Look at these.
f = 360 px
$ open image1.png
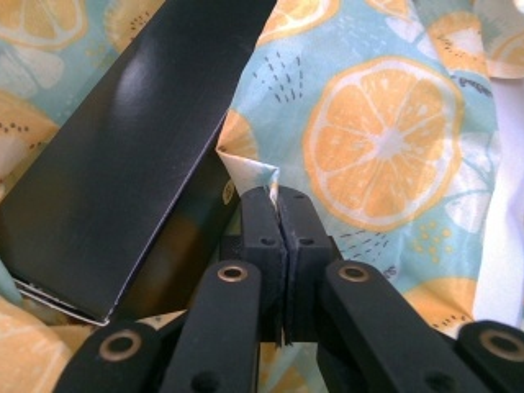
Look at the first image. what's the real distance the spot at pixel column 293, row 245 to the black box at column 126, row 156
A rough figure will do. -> Best guess: 57 millimetres.
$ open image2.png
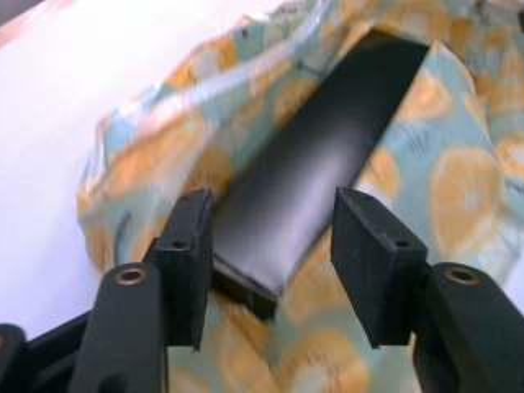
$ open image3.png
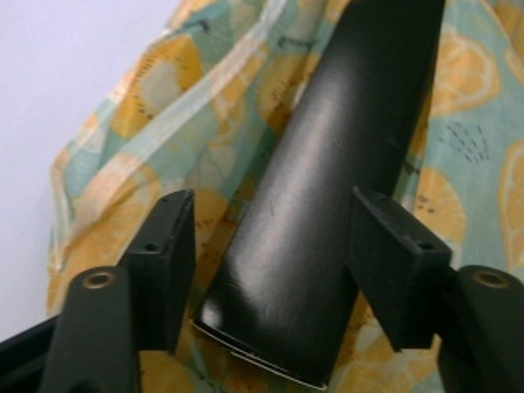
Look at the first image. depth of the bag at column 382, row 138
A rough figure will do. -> The bag at column 382, row 138 sits about 111 millimetres away.
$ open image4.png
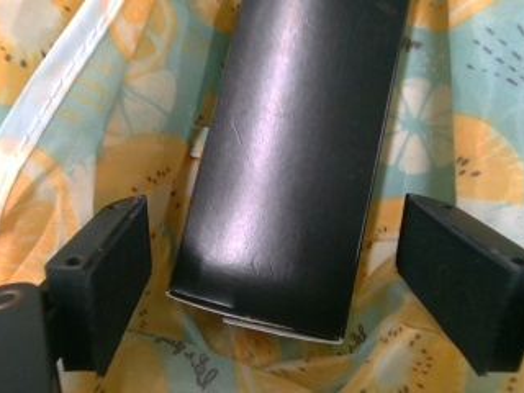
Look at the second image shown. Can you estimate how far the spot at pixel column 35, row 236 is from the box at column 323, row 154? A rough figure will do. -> They're about 183 millimetres apart.
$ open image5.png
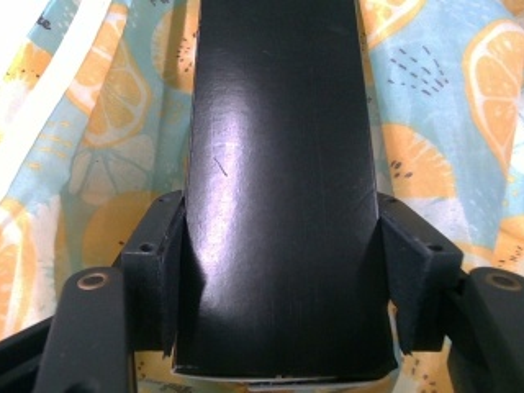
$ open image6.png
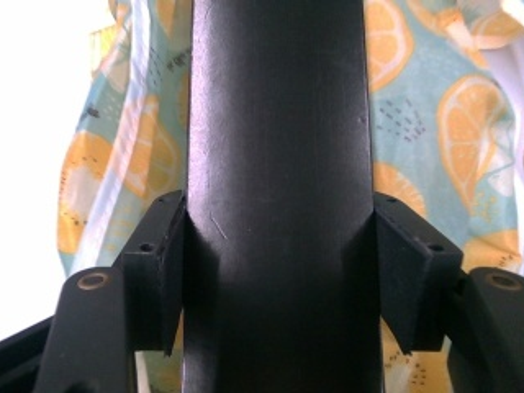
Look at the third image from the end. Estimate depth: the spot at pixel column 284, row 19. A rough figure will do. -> Looks like 112 millimetres.
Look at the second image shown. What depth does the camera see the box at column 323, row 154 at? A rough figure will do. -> That's 174 millimetres.
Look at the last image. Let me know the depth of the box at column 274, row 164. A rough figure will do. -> Approximately 89 millimetres.
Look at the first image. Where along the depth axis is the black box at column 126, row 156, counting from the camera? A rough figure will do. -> The camera is 102 millimetres from the black box at column 126, row 156.
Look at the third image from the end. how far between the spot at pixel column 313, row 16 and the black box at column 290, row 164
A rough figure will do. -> About 48 millimetres, straight-line.
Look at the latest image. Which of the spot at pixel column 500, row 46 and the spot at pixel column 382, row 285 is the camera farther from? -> The spot at pixel column 500, row 46 is further.
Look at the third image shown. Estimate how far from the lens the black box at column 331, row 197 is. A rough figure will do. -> I'd estimate 124 millimetres.
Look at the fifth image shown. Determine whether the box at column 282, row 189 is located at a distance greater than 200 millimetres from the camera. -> no
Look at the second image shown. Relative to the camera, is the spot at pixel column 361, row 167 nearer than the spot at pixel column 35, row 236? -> yes
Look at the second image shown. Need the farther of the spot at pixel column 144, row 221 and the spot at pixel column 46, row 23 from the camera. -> It would be the spot at pixel column 46, row 23.
